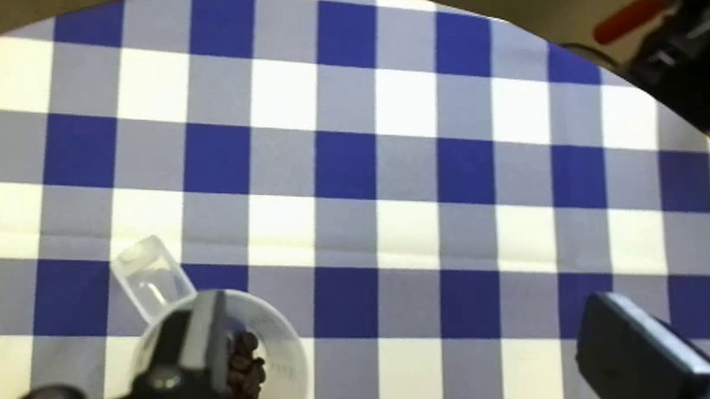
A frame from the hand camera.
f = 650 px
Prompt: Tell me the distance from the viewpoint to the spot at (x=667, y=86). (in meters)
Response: Somewhere near 0.543 meters.

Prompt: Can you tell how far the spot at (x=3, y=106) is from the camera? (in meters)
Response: Depth: 0.369 meters.

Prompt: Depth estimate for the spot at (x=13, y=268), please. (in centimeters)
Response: I'd say 35.4 centimeters.

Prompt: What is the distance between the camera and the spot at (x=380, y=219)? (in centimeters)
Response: 41.4 centimeters from the camera.

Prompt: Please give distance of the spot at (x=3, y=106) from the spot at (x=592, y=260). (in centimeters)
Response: Around 38.3 centimeters, point to point.

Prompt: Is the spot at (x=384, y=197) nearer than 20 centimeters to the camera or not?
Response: No.

